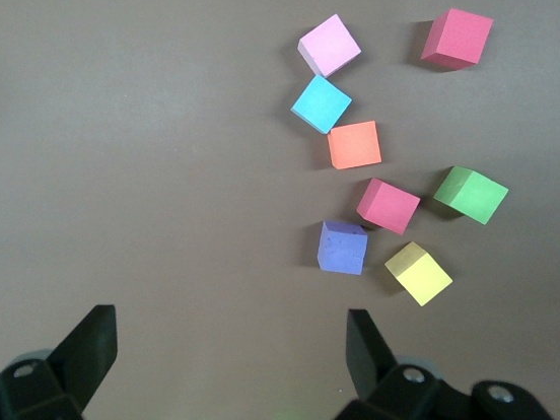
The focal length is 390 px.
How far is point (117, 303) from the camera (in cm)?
66.6
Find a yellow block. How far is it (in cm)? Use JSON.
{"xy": [414, 268], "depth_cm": 56.9}
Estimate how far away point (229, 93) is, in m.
0.609
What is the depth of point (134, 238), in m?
0.649
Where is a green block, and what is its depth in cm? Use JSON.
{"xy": [467, 191], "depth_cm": 55.4}
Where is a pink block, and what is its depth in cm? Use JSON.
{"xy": [458, 37], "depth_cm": 52.7}
